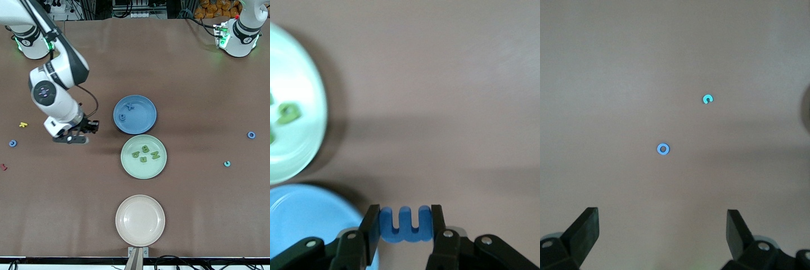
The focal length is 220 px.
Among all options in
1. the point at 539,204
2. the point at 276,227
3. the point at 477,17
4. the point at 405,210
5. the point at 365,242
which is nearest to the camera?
the point at 365,242

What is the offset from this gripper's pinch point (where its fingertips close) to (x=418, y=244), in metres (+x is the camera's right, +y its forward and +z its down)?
(0.018, 0.133, 0.090)

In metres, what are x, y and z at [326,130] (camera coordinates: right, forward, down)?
(-0.103, 0.293, -0.006)

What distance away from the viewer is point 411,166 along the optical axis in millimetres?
280

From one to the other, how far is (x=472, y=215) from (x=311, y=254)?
22.2 centimetres

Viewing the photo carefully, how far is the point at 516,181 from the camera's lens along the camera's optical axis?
0.258m

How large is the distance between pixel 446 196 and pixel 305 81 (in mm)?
233

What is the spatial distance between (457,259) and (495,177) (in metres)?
0.195

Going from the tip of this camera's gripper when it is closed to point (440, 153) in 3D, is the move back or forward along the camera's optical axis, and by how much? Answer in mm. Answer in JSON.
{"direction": "forward", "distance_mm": 106}

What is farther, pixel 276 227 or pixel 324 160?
pixel 276 227

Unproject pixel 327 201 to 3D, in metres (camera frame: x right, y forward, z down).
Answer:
(-0.105, 0.303, 0.090)

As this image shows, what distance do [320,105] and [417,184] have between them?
158 mm

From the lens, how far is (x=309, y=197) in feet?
1.009

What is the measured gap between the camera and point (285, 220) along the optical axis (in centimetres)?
32.7

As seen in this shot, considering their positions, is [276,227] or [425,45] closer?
[425,45]

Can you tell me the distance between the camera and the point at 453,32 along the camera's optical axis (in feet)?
0.793

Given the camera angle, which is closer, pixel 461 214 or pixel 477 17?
pixel 477 17

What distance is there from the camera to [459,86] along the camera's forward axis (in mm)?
251

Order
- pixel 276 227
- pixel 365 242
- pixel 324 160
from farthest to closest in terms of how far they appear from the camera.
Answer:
pixel 276 227, pixel 324 160, pixel 365 242

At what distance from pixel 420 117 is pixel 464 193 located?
0.368 feet

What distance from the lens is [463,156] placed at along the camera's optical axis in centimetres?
26.5

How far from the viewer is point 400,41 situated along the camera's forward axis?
0.255 metres

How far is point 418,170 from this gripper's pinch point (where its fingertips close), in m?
0.118

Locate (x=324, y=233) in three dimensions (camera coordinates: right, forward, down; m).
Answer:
(-0.114, 0.316, 0.140)

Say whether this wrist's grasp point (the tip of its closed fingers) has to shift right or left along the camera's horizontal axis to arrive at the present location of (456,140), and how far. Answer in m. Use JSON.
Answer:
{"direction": "right", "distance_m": 0.063}

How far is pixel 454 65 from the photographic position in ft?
0.813

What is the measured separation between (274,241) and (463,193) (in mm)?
290
